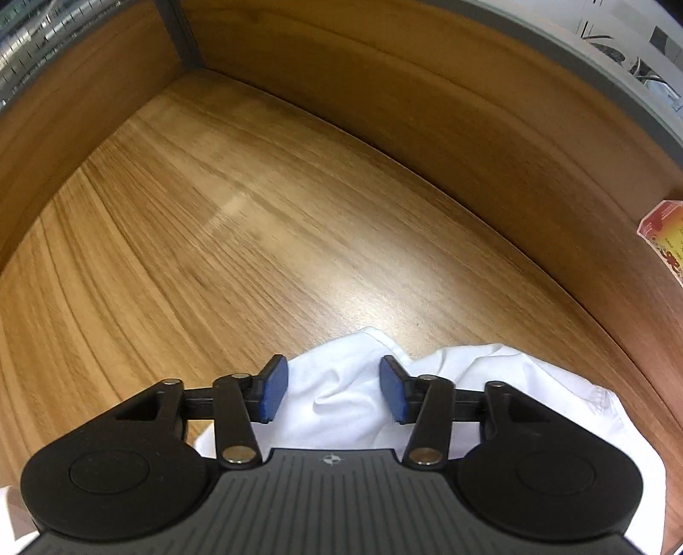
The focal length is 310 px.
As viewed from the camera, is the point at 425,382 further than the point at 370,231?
No

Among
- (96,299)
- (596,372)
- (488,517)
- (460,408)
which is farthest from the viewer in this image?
(96,299)

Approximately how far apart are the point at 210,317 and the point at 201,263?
0.044 meters

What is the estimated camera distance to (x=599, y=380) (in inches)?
6.46

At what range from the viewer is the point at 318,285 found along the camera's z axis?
20.9 cm

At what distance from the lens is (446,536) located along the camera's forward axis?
3.7 centimetres

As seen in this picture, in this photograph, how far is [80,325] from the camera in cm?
22.6

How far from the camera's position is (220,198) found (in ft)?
0.789

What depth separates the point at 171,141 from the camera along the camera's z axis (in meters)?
0.273

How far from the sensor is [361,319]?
198 mm

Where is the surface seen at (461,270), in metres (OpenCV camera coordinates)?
(0.083, -0.019, 0.200)

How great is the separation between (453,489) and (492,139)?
18.3 centimetres

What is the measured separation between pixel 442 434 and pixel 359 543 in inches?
1.29

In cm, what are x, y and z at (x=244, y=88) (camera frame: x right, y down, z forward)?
(-10.0, -22.9, 28.7)

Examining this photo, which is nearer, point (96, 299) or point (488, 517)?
point (488, 517)

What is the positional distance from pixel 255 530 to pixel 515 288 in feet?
0.679

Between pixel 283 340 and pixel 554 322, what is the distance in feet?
0.595

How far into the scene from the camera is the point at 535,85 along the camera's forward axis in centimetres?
10.7

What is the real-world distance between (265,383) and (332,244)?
137mm

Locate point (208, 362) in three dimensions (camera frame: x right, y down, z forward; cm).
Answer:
(-8.5, 4.3, 20.2)

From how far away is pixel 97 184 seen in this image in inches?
10.84

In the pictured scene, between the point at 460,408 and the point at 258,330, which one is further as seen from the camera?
the point at 258,330

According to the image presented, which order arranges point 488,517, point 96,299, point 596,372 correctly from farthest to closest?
1. point 96,299
2. point 596,372
3. point 488,517
